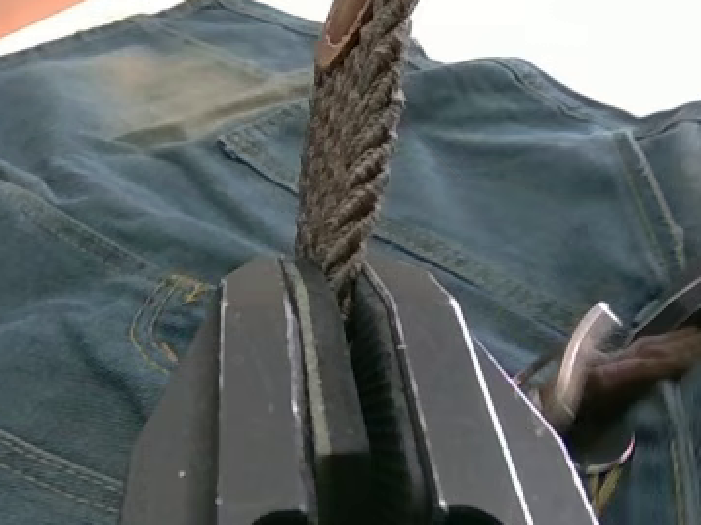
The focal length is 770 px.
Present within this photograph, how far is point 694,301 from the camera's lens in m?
0.21

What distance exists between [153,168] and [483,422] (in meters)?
0.29

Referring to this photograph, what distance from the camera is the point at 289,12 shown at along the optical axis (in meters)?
0.55

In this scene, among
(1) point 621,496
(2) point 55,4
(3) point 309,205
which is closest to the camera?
(3) point 309,205

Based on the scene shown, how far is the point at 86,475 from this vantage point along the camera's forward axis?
7.88 inches

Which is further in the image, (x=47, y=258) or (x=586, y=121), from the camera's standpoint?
(x=586, y=121)

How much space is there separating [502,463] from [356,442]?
0.01 m

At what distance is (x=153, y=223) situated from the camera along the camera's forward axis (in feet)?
0.96

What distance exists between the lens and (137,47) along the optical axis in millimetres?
490

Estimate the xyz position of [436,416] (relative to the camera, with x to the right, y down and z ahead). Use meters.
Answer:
(0.007, 0.013, 0.065)

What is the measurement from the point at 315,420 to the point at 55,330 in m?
0.20

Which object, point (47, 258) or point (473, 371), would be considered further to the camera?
point (47, 258)

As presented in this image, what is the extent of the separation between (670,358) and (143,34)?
16.61 inches

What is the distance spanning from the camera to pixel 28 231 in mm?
285

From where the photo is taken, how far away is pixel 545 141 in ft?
1.17

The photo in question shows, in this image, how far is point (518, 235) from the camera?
0.982 ft

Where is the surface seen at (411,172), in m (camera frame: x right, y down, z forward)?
(0.025, -0.040, 0.341)

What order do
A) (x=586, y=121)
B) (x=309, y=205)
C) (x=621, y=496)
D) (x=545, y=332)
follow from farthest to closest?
(x=586, y=121) > (x=545, y=332) > (x=621, y=496) > (x=309, y=205)

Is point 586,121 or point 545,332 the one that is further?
point 586,121

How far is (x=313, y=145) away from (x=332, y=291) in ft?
0.10

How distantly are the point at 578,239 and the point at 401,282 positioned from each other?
229 mm

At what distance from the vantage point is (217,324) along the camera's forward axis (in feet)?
0.24

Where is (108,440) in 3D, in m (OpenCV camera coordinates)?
(-0.068, 0.049, 0.209)
